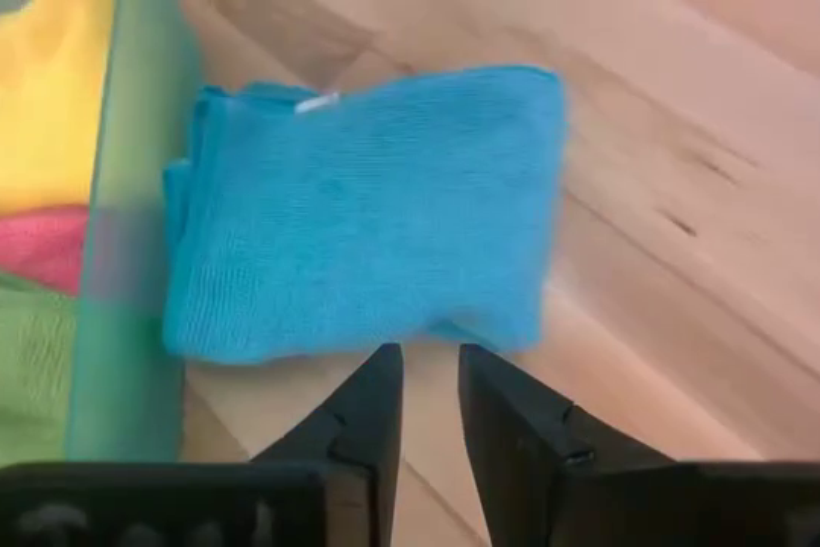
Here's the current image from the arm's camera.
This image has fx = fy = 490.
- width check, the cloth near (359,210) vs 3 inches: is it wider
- Yes
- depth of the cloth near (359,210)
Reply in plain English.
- About 6.6 inches.
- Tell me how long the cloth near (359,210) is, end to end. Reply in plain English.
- It's 5.5 inches long.
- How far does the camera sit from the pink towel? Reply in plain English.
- Roughly 7.4 inches.
